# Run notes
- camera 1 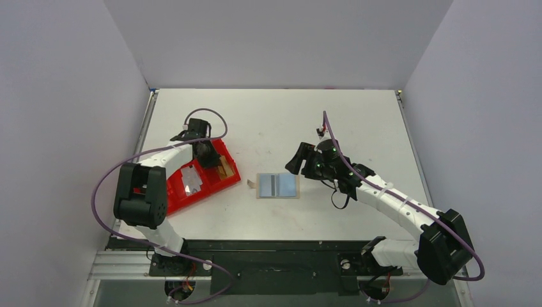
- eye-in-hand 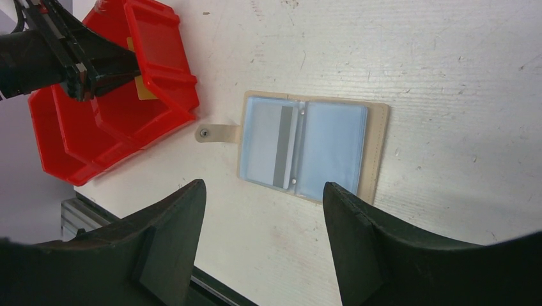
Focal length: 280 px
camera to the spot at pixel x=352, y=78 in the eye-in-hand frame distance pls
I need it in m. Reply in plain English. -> I'd estimate 0.253 m.
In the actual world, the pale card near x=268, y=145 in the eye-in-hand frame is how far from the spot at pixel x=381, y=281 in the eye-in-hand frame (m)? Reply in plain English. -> About 0.234 m.
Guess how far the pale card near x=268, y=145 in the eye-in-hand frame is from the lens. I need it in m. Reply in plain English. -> 0.302 m from the camera.
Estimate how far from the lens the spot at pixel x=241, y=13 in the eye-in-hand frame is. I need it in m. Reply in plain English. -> Approximately 0.317 m.
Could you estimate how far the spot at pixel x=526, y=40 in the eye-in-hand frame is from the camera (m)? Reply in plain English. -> Looks like 0.185 m.
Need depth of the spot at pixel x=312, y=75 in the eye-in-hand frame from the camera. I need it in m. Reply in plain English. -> About 0.275 m from the camera.
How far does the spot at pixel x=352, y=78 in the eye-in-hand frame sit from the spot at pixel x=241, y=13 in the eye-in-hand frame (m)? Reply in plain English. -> approx 0.156 m
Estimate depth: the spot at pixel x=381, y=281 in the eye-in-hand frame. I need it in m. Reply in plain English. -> 0.073 m or so.
